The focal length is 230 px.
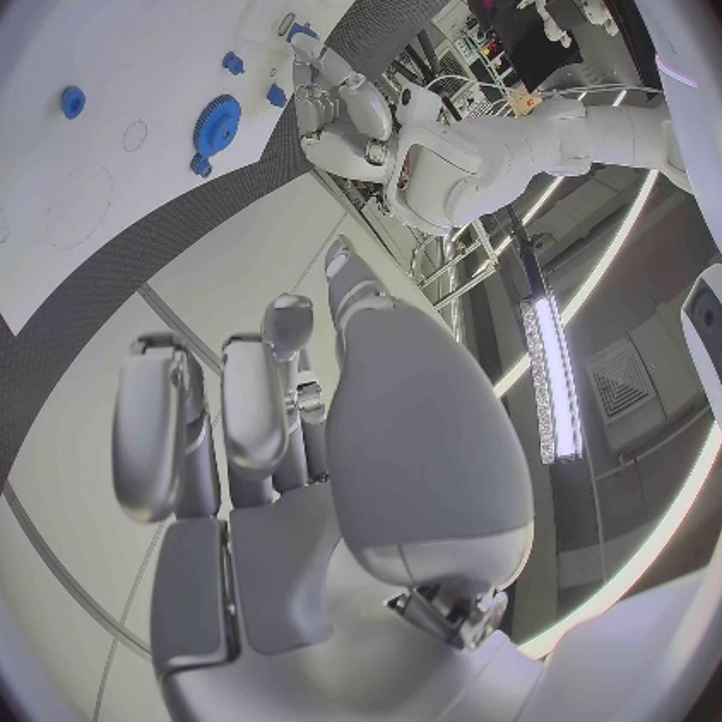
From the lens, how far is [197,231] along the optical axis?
33.9 cm

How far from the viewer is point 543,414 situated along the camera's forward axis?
50.5cm

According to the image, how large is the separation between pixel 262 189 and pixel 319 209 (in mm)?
841

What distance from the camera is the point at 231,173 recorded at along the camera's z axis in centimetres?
29.6

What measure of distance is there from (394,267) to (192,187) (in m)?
1.206

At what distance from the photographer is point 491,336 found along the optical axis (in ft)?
8.994

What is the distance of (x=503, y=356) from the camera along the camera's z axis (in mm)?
2537

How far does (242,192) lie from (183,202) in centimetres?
17.3

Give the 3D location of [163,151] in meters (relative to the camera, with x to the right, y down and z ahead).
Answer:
(-0.191, -0.162, 0.136)

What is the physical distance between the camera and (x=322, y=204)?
1.224m

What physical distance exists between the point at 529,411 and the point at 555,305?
6.480ft

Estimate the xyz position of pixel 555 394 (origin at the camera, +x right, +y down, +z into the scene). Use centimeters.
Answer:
(51.7, 7.8, 49.6)

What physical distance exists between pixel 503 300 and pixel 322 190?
2.614m

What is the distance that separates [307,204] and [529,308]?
1.126m

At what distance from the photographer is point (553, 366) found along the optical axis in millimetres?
514

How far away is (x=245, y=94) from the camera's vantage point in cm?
17.9

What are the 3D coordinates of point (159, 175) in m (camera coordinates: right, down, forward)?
(-0.210, -0.154, 0.154)

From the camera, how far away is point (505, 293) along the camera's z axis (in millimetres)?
2718
